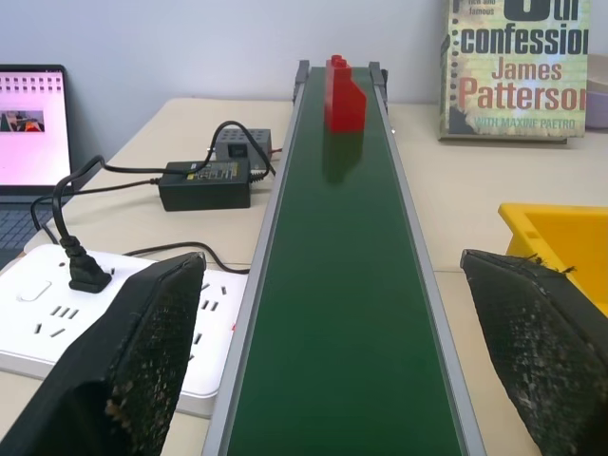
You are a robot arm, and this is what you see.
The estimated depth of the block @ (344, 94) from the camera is 33.7 cm.
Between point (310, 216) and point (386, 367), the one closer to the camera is point (386, 367).
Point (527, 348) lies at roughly 7.3 cm from the camera.
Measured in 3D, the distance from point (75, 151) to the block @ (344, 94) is 59.8 cm.
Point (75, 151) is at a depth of 70.6 cm.
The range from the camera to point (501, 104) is 48.1 cm.
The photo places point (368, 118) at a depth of 39.0 cm.
